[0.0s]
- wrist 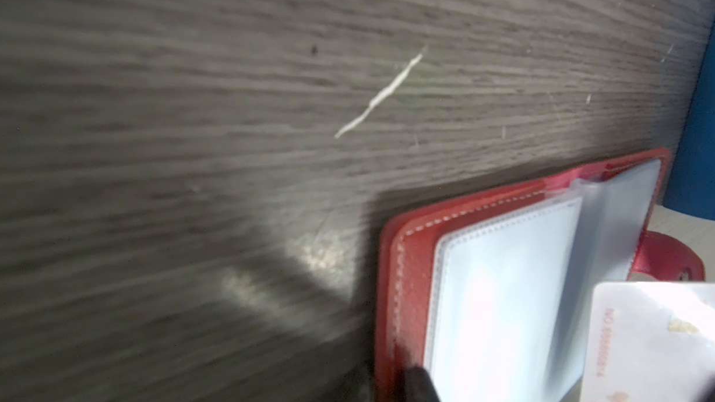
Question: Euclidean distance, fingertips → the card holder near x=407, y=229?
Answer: 0.042 m

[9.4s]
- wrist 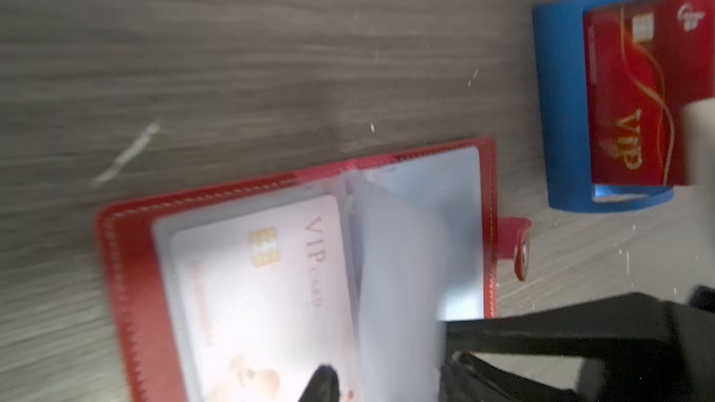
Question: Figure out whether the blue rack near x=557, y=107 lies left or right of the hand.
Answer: right

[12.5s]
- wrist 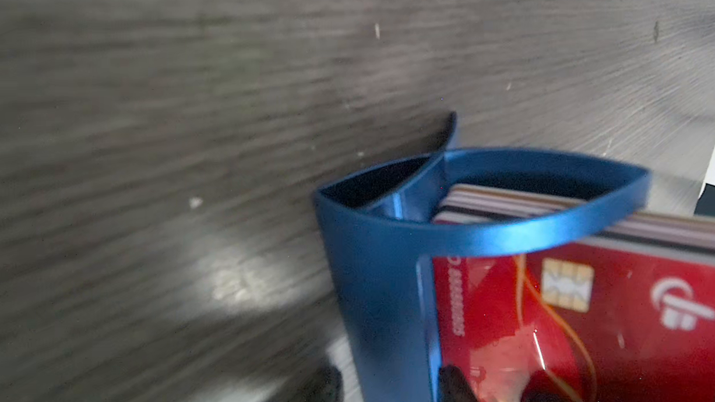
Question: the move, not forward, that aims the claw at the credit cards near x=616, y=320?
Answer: right: 0.046 m, then up: 0.031 m

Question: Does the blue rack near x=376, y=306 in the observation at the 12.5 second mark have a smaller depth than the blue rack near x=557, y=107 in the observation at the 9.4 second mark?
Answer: yes

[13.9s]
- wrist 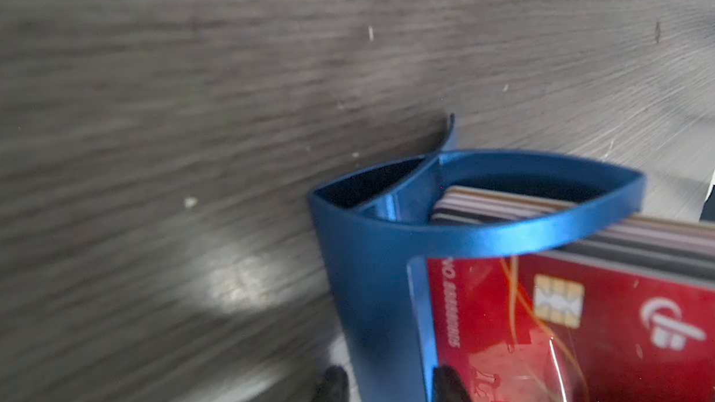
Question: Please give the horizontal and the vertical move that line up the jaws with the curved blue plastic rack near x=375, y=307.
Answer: left: 0.000 m, then up: 0.029 m

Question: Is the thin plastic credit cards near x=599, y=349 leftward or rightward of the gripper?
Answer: right

